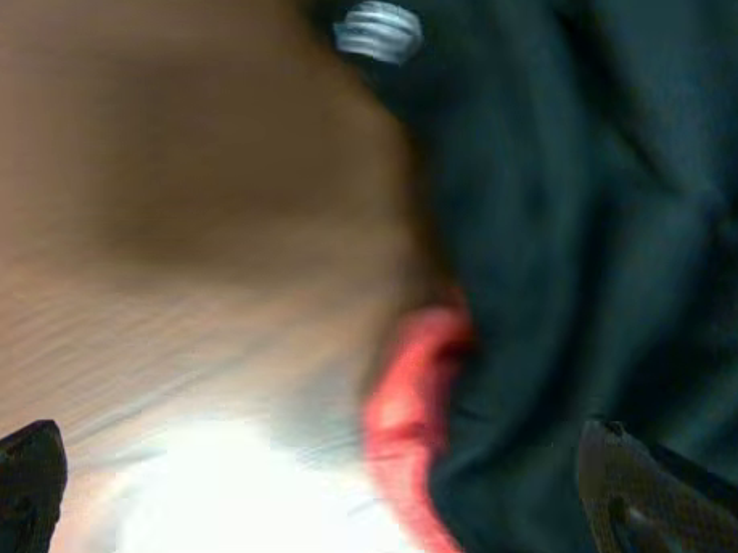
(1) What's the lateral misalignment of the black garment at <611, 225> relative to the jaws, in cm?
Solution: Right 10.6 centimetres
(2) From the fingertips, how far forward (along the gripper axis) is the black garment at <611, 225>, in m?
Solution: Roughly 0.107 metres
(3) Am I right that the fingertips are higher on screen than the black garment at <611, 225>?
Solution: No
